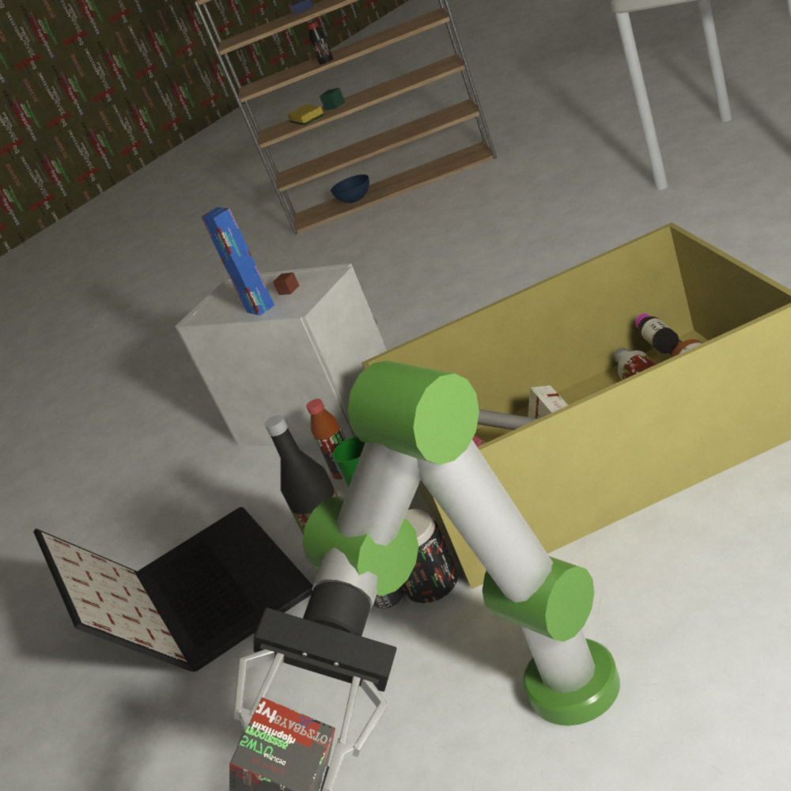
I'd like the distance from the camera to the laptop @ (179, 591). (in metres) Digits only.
1.76
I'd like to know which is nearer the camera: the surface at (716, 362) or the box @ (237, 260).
surface at (716, 362)
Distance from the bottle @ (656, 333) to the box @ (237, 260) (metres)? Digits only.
0.75
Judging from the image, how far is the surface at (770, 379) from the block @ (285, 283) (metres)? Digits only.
0.89
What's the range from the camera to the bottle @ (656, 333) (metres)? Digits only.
1.75
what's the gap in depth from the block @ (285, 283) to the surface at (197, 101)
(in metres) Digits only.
2.81
